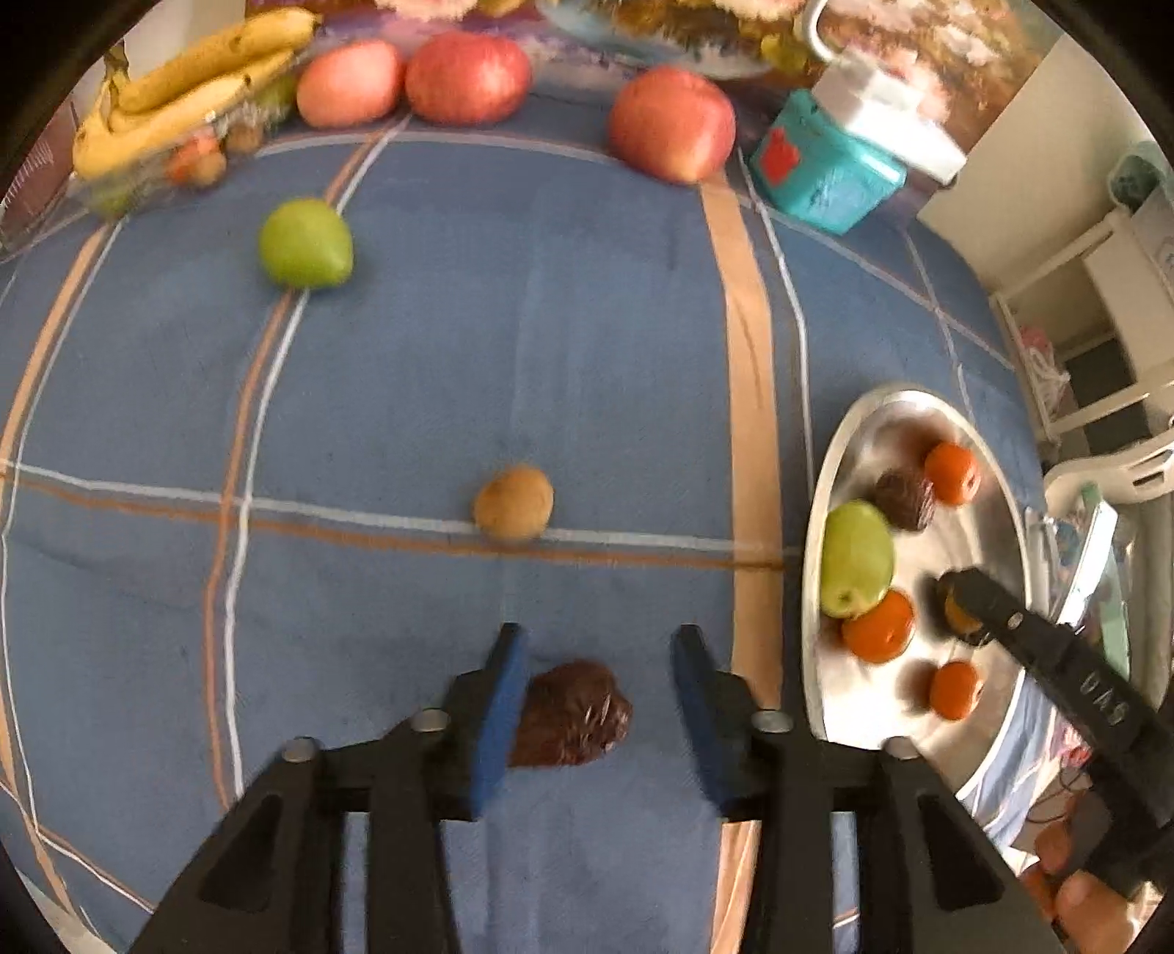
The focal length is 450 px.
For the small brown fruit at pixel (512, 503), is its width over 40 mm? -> No
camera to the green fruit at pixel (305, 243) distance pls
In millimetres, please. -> About 129 mm
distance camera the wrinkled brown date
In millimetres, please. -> About 114 mm
